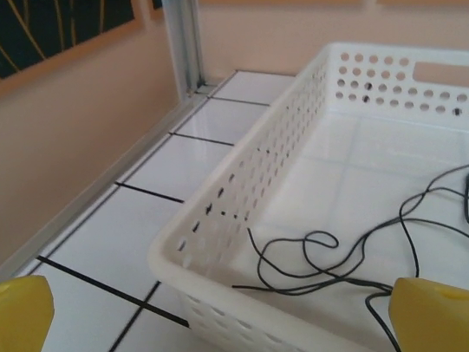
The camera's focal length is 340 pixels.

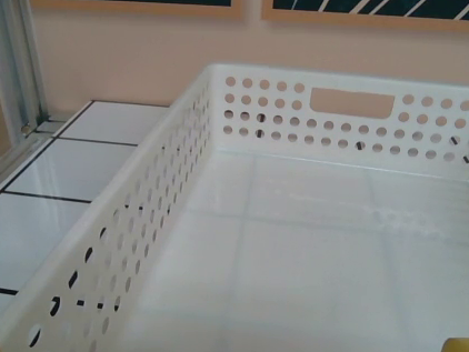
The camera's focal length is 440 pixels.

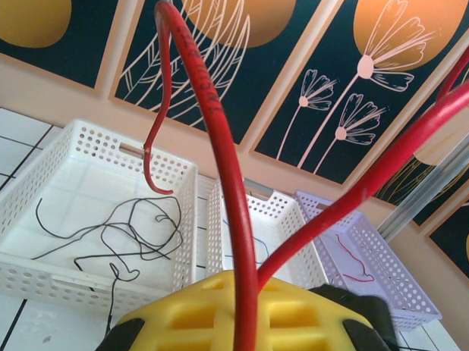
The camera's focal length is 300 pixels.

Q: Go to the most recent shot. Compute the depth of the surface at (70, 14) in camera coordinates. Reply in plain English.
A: Its depth is about 54.5 cm.
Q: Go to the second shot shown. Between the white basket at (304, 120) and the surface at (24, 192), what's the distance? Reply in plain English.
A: My estimate is 24.4 cm.
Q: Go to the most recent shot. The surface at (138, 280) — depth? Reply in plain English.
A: Estimated at 44.2 cm.
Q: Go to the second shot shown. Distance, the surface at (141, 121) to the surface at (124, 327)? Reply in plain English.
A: Best guess: 28.0 cm.
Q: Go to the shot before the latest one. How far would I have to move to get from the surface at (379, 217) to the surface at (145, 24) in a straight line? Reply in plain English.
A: Close to 30.9 cm.
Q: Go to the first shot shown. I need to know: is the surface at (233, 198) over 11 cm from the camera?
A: Yes
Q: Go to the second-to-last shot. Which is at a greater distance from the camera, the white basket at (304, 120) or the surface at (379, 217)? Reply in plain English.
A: The more distant is the white basket at (304, 120).
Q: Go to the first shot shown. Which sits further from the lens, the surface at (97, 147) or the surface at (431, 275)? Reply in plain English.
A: The surface at (97, 147) is farther.
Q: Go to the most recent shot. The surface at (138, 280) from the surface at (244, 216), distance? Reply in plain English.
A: Approximately 44.2 cm.
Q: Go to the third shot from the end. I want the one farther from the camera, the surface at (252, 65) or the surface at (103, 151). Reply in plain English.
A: The surface at (252, 65), by depth.
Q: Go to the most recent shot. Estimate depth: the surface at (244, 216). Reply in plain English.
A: Estimated at 5.1 cm.
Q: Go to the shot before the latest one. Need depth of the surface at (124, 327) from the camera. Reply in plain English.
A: Depth: 23.3 cm.
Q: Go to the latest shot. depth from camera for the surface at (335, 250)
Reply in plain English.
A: Depth: 78.3 cm.
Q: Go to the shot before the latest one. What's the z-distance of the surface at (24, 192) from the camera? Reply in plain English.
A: The camera is 34.6 cm from the surface at (24, 192).
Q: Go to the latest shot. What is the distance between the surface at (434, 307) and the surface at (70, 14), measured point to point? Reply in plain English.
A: The distance is about 92.8 cm.
